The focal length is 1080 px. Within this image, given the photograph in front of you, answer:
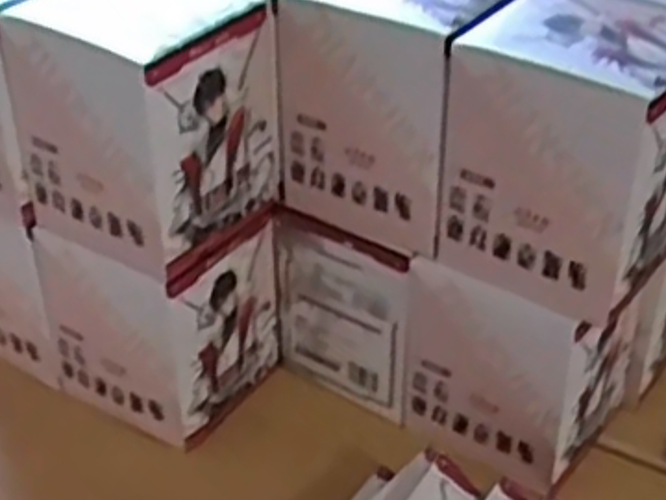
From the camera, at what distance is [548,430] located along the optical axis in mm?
509

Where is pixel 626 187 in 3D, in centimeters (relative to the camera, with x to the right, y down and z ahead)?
(11.5, -2.4, 41.9)

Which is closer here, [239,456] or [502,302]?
[502,302]

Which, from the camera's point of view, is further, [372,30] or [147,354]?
[147,354]

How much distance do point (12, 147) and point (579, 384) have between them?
286 mm

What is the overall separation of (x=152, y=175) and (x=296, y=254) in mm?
116

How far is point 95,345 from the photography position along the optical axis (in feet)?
1.799

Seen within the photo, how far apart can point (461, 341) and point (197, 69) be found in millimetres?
178

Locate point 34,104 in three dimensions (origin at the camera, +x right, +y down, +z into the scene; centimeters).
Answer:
(-13.3, -6.5, 47.9)

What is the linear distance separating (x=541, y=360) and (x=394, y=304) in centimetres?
7.9

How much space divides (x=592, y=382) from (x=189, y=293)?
0.643 feet

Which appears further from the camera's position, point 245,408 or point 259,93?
point 245,408

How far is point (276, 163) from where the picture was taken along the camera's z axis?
527mm

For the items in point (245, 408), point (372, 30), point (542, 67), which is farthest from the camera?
point (245, 408)

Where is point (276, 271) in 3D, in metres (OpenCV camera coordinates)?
(-0.030, 0.011, 0.569)

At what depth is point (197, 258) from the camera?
1.643 feet

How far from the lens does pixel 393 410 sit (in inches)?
22.28

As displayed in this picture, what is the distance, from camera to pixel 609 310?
1.495 ft

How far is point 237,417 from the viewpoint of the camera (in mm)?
580

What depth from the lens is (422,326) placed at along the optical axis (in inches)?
20.63

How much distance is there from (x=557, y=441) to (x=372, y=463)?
0.309ft

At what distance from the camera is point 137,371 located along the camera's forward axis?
53.7 centimetres

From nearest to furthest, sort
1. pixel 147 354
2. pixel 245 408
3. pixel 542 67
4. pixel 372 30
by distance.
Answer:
pixel 542 67
pixel 372 30
pixel 147 354
pixel 245 408
